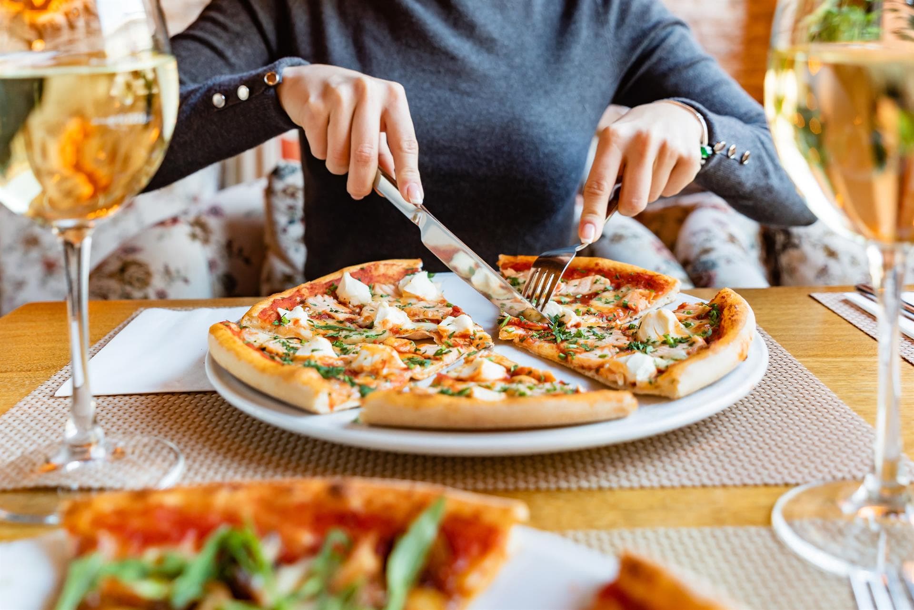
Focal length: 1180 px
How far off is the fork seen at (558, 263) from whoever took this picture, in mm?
800
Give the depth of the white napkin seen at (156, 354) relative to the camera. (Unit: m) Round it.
0.70
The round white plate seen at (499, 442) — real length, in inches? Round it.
10
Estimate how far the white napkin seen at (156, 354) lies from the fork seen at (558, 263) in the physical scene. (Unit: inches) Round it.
11
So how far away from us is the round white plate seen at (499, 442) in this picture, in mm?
537
